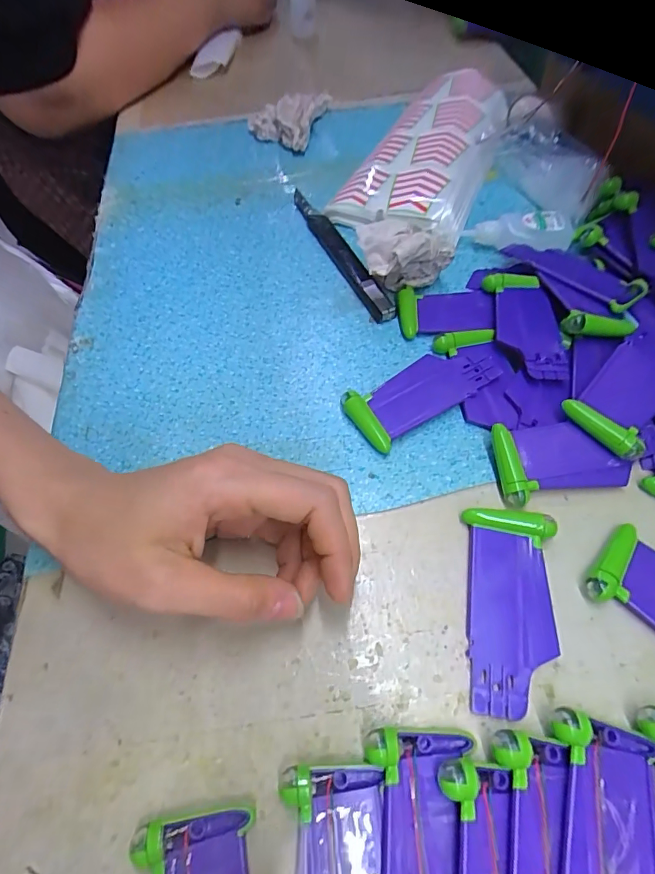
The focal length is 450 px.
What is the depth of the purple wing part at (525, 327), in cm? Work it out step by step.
Edge pixels: (509, 273), (541, 381)
Physical size across the view: about 7.1 cm
Size in pixels = sqrt((541 - 509)^2 + (381 - 273)^2) = 113 px
Distance from the camera = focal length * physical size / size in pixels = 450 * 7.1 / 113 = 28.3 cm
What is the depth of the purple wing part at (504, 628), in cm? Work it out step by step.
Edge pixels: (508, 509), (514, 721)
Physical size across the view: about 9.8 cm
Size in pixels = sqrt((514 - 508)^2 + (721 - 509)^2) = 212 px
Distance from the camera = focal length * physical size / size in pixels = 450 * 9.8 / 212 = 20.8 cm
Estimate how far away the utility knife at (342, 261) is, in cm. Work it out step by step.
Edge pixels: (296, 188), (390, 319)
Physical size across the view: about 12.1 cm
Size in pixels = sqrt((390 - 296)^2 + (319 - 188)^2) = 161 px
Distance from the camera = focal length * physical size / size in pixels = 450 * 12.1 / 161 = 33.8 cm
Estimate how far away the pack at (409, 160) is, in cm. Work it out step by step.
Edge pixels: (476, 69), (348, 226)
Physical size across the view: about 18.4 cm
Size in pixels = sqrt((476 - 348)^2 + (226 - 69)^2) = 203 px
Distance from the camera = focal length * physical size / size in pixels = 450 * 18.4 / 203 = 40.8 cm
